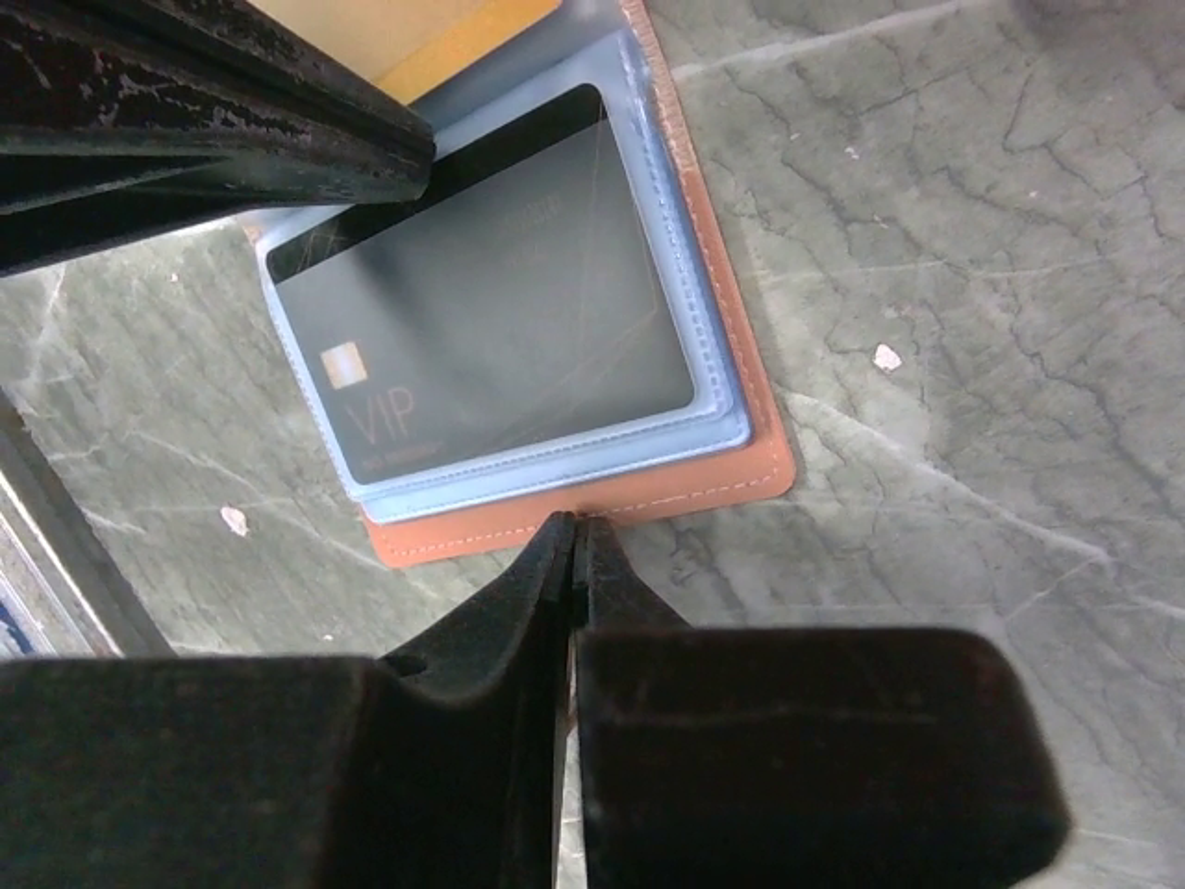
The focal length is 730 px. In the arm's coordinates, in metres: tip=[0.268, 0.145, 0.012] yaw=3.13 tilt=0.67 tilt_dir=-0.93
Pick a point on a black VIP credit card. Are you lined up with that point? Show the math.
Black VIP credit card: pixel (478, 319)
Where the gripper would land if lowered straight down: (600, 512)
Error right in the image ≈ -0.019 m
Error up in the image ≈ 0.041 m
Image right, in the arm's axes = (cos(yaw), sin(yaw)) = (cos(3.13), sin(3.13)) = (-1.000, 0.012)
Image up, in the arm's axes = (-sin(yaw), cos(yaw)) = (-0.012, -1.000)
Move = error right · image right + error up · image up = -0.019 · (-1.000, 0.012) + 0.041 · (-0.012, -1.000) = (0.019, -0.041) m
New position = tip + move = (0.268, 0.145) + (0.019, -0.041) = (0.287, 0.104) m
Distance to move = √(0.019² + (-0.041)²) = 0.045 m
Lined up (within 0.02 m)? 0.045 ≥ 0.02, so no
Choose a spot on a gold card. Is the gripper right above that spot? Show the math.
Gold card: pixel (404, 45)
Where the gripper would land if lowered straight down: (600, 512)
Error right in the image ≈ -0.031 m
Error up in the image ≈ 0.088 m
Image right, in the arm's axes = (cos(yaw), sin(yaw)) = (cos(3.13), sin(3.13)) = (-1.000, 0.012)
Image up, in the arm's axes = (-sin(yaw), cos(yaw)) = (-0.012, -1.000)
Move = error right · image right + error up · image up = -0.031 · (-1.000, 0.012) + 0.088 · (-0.012, -1.000) = (0.030, -0.088) m
New position = tip + move = (0.268, 0.145) + (0.030, -0.088) = (0.298, 0.057) m
Distance to move = √(0.030² + (-0.088)²) = 0.093 m
Lined up (within 0.02 m)? 0.093 ≥ 0.02, so no
